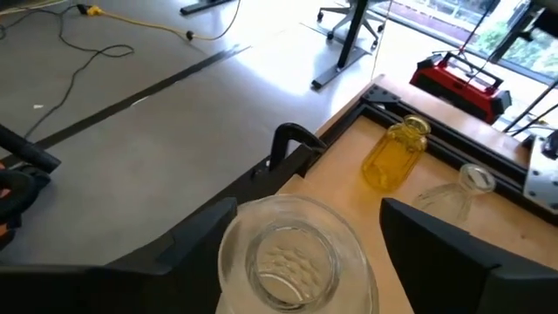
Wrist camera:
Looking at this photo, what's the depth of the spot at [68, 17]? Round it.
Roughly 207 centimetres from the viewpoint.

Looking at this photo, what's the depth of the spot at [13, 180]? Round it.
Roughly 83 centimetres from the viewpoint.

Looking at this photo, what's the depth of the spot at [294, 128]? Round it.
Roughly 42 centimetres from the viewpoint.

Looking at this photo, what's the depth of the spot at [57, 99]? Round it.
Roughly 154 centimetres from the viewpoint.

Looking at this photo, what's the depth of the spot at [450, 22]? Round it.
Roughly 267 centimetres from the viewpoint.

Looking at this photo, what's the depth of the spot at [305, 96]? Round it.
Roughly 190 centimetres from the viewpoint.

